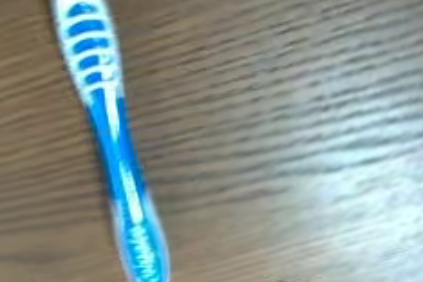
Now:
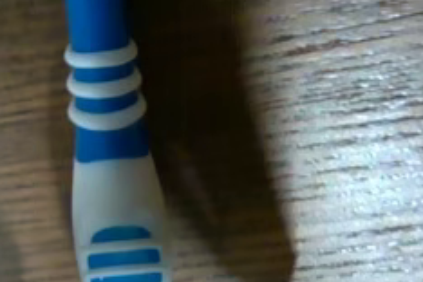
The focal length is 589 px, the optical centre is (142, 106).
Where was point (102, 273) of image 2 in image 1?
[78, 38]
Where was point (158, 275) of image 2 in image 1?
[106, 37]
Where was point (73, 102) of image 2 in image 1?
out of view
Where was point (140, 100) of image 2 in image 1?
out of view
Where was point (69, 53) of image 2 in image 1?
out of view
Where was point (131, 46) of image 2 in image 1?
out of view
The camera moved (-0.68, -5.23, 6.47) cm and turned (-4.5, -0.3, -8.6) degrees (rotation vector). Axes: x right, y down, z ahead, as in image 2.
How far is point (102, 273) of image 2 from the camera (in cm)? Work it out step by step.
In image 1: (78, 38)
Lens distortion: small
With the camera's turn undone = (78, 38) rotated by (4.5, 0.3, 8.6) degrees = (95, -18)
Parallax in y = -18 − 273 = -291 px
Pixels from centre = -18 − 106 = -124 px
Depth = (focal length × move down − pixels from centre × move ahead) ÷ parallax = (589 × (-5.23) − (-124) × 6.47) ÷ (-291) = (-3080.47 − (-802.28)) ÷ (-291) = -2278.19 ÷ (-291) = 7.8 cm
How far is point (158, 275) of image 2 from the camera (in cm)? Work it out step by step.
In image 1: (106, 37)
Lens distortion: small
With the camera's turn undone = (106, 37) rotated by (4.5, 0.3, 8.6) degrees = (123, -15)
Parallax in y = -15 − 275 = -290 px
Pixels from centre = -15 − 106 = -121 px
Depth = (focal length × move down − pixels from centre × move ahead) ÷ parallax = (589 × (-5.23) − (-121) × 6.47) ÷ (-290) = (-3080.47 − (-782.87)) ÷ (-290) = -2297.6 ÷ (-290) = 7.9 cm
